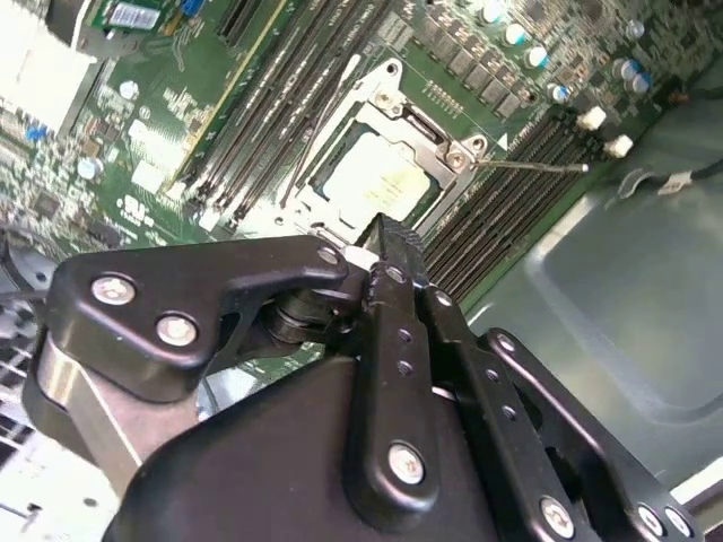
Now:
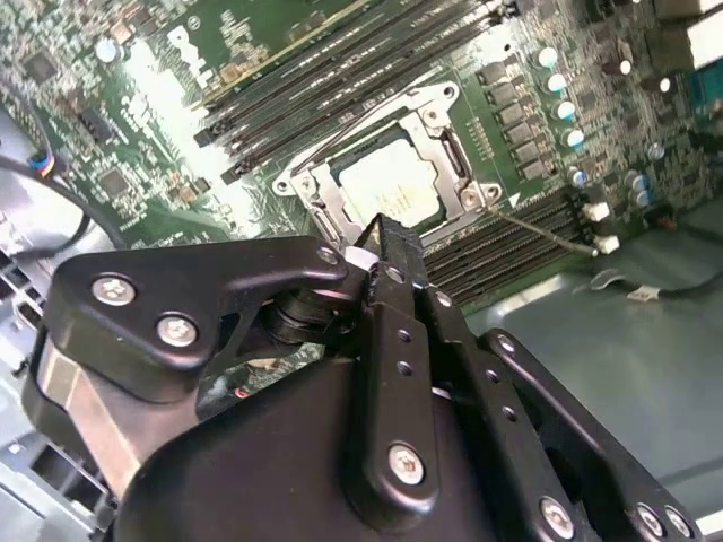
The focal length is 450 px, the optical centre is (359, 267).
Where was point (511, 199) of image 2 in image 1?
[500, 143]
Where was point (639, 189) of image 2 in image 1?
[632, 75]
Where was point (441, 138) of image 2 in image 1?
[403, 115]
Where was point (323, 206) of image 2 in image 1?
[322, 224]
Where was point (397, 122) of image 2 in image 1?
[354, 119]
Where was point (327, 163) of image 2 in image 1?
[307, 184]
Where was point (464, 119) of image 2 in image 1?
[418, 87]
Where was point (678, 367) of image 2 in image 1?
out of view
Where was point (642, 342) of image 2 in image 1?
[686, 236]
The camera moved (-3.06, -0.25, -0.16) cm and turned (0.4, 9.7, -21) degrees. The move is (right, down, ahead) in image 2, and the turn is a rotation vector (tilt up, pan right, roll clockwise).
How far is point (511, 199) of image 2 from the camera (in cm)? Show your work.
Same point in image 1: (500, 143)
Lens distortion: small
Corrected for the turn = (500, 143) rotated by (-0.4, -9.7, 21) degrees = (454, 194)
Disparity in x = 454 − 511 = -57 px
Pixels from centre = 454 − 359 = 95 px
Depth = (focal length × move right − pixels from centre × move ahead) / disparity = (450 × (-3.06) − 95 × (-0.16)) / (-57) = (-1377 − (-15.2)) / (-57) = -1361.8 / (-57) = 23.9 cm
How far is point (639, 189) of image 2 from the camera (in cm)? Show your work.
Same point in image 1: (632, 75)
Lens distortion: small
Corrected for the turn = (632, 75) rotated by (-0.4, -9.7, 21) degrees = (581, 183)
Disparity in x = 581 − 639 = -58 px
Pixels from centre = 581 − 359 = 222 px
Depth = (focal length × move right − pixels from centre × move ahead) / disparity = (450 × (-3.06) − 222 × (-0.16)) / (-58) = (-1377 − (-35.52)) / (-58) = -1341.48 / (-58) = 23.1 cm
